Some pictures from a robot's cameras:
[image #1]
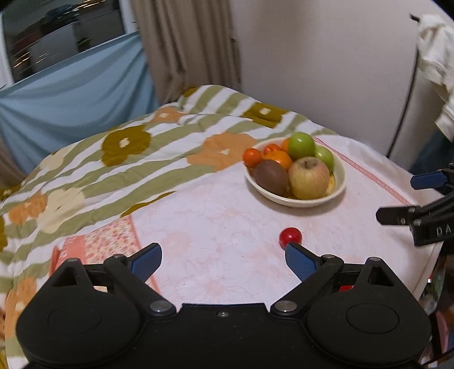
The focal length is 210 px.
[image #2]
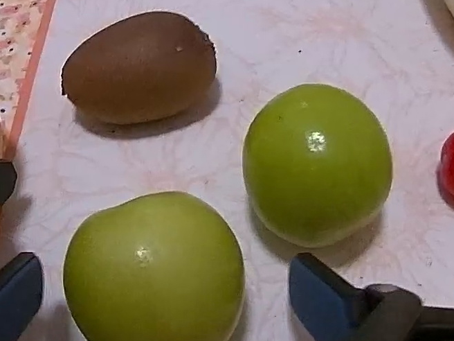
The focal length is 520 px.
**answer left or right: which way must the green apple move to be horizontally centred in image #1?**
left

